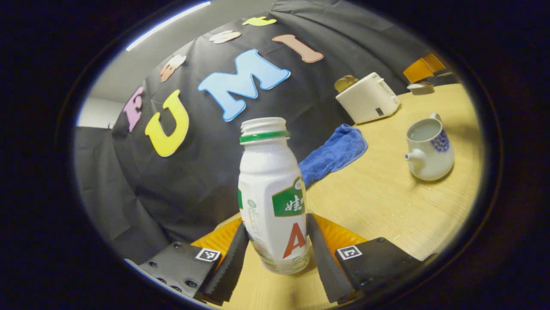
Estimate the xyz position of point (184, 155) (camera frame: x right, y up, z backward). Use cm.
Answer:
(-46.2, 1.3, -58.0)

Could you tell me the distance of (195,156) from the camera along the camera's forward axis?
0.58m

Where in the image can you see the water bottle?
(271, 193)

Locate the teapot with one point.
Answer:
(429, 148)

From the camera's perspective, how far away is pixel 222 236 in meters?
0.09

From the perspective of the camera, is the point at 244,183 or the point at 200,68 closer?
the point at 244,183

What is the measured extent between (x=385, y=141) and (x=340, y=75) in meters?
0.46

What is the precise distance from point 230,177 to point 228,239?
0.52 meters

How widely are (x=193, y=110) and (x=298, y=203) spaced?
0.69 metres

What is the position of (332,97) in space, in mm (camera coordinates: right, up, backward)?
(248, 299, -516)

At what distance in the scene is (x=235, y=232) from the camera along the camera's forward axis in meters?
0.10

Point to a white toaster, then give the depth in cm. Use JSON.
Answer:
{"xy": [367, 98], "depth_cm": 34.6}

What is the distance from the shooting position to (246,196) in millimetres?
98

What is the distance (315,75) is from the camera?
514mm

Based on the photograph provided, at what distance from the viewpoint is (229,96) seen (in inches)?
20.99

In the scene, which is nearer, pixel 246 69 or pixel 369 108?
pixel 369 108

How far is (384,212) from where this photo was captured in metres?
0.14

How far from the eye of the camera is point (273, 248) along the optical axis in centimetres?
9.2

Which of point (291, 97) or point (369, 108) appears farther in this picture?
point (291, 97)

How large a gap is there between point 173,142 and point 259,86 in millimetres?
527

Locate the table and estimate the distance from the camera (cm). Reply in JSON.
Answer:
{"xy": [386, 202], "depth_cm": 14.6}

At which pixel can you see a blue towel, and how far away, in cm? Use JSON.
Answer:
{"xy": [333, 153], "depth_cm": 41.4}
